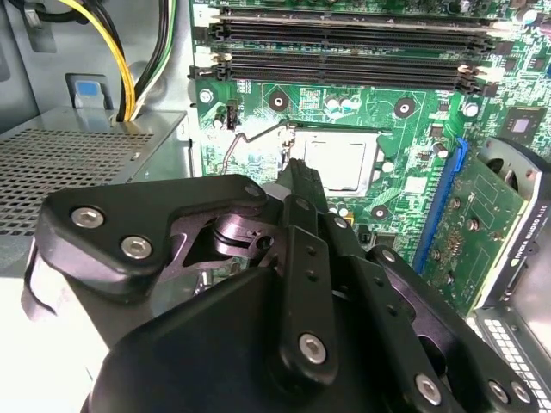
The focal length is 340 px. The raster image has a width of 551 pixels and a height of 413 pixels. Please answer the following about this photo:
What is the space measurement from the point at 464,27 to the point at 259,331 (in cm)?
16.4

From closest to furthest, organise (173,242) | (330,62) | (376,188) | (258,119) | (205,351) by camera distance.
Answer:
(205,351)
(173,242)
(330,62)
(258,119)
(376,188)

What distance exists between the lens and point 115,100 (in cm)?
21.9

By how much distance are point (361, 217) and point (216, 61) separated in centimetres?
14.3

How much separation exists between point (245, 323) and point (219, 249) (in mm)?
45

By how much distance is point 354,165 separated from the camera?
0.219 m

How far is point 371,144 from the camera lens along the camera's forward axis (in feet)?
0.697

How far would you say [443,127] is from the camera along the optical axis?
20.9cm

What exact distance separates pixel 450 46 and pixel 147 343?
0.657ft

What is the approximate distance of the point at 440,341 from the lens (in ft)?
0.314

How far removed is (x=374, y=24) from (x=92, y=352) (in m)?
0.177

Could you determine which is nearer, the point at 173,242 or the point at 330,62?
the point at 173,242

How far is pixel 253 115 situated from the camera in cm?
21.1

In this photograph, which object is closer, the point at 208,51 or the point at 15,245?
the point at 15,245

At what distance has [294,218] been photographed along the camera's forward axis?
0.111 meters

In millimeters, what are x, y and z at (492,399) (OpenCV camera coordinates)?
(48, 43, 74)

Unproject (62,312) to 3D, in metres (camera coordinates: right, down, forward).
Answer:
(-0.044, 0.022, 0.069)

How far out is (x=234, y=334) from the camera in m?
0.067

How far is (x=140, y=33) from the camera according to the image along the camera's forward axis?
197 millimetres

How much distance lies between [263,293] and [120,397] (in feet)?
0.127

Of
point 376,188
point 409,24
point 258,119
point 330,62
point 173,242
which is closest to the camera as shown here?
point 173,242

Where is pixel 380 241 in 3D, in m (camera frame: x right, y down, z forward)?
(0.079, 0.028, 0.256)

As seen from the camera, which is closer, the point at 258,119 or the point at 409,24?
the point at 409,24
